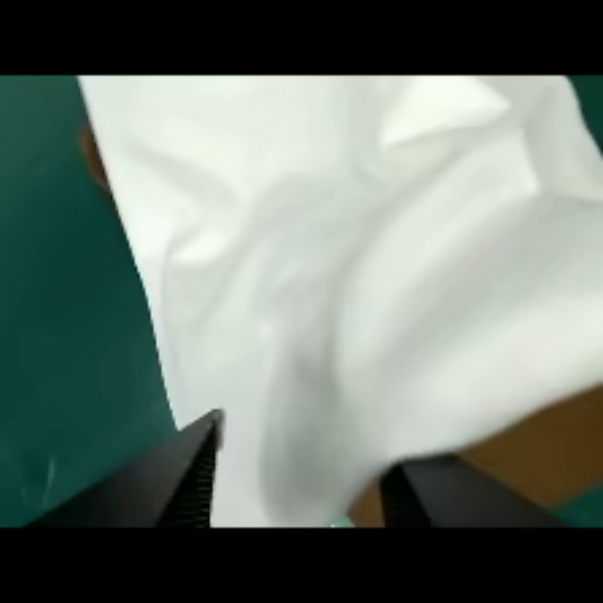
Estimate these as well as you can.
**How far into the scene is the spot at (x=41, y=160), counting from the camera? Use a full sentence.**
The distance between the lens and the spot at (x=41, y=160) is 418mm.

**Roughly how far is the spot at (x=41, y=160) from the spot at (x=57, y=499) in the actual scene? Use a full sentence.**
The estimated distance from the spot at (x=57, y=499) to the spot at (x=41, y=160) is 234mm.

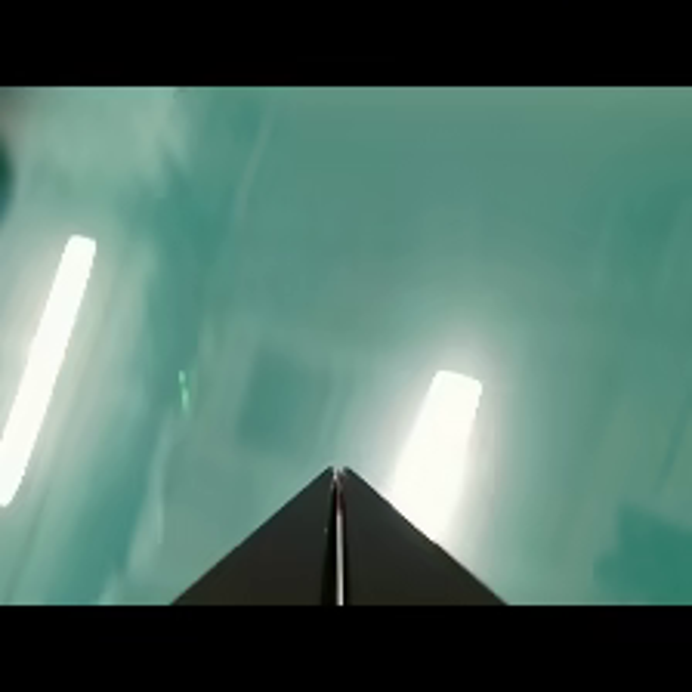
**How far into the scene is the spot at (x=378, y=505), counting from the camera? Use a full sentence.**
The distance between the lens and the spot at (x=378, y=505) is 147mm.

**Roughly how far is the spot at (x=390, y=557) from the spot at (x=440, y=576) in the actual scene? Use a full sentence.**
The estimated distance from the spot at (x=440, y=576) to the spot at (x=390, y=557) is 10mm.

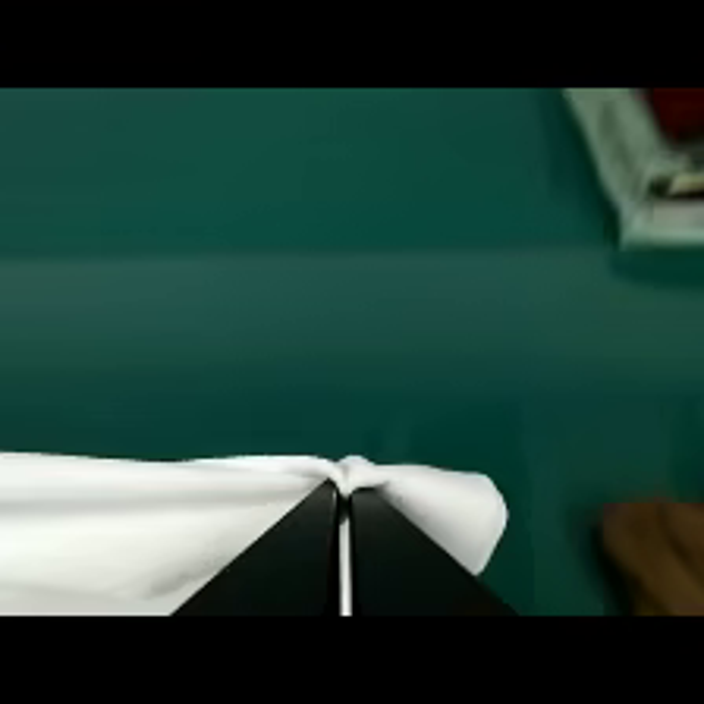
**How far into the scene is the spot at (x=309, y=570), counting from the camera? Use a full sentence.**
The distance between the lens and the spot at (x=309, y=570) is 119mm.

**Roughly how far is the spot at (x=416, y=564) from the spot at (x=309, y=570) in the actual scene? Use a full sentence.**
The estimated distance from the spot at (x=309, y=570) to the spot at (x=416, y=564) is 19mm.

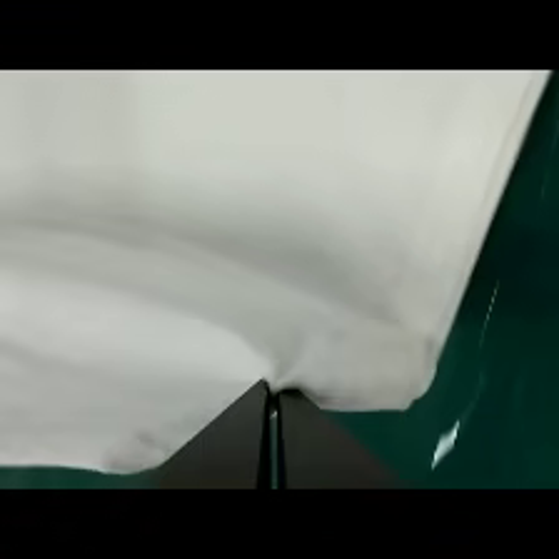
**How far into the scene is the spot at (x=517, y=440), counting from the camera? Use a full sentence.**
The distance between the lens and the spot at (x=517, y=440) is 268mm.

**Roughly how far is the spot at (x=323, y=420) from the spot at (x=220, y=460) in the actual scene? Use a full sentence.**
The estimated distance from the spot at (x=220, y=460) to the spot at (x=323, y=420) is 35mm.

